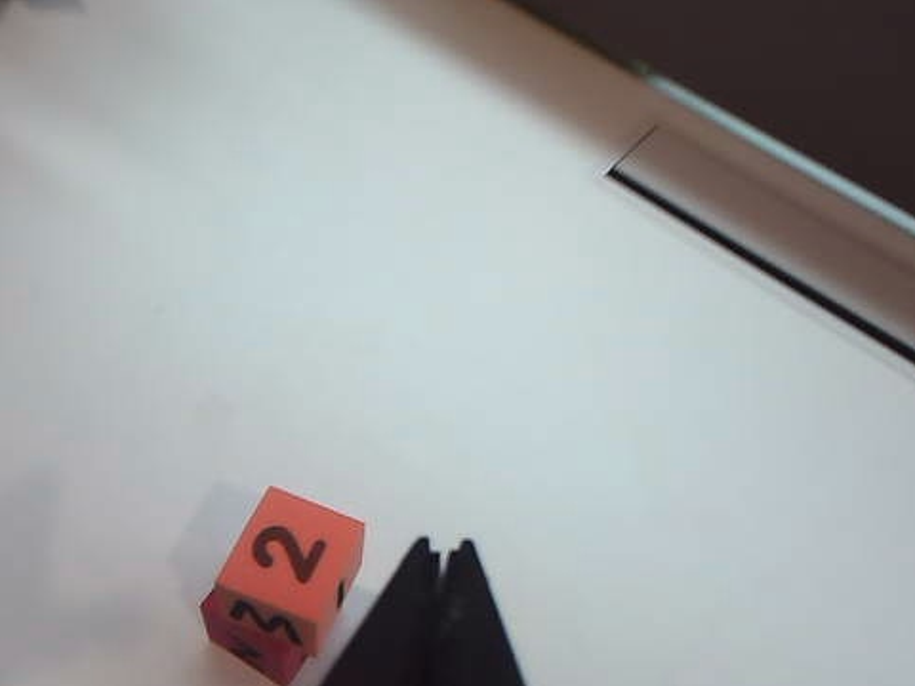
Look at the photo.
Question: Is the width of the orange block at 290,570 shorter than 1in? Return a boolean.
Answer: False

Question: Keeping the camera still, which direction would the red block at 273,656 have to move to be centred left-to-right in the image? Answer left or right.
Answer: Right

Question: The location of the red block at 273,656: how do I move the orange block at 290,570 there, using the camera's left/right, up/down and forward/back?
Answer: 0.6in left, 2.1in down, 1.2in forward

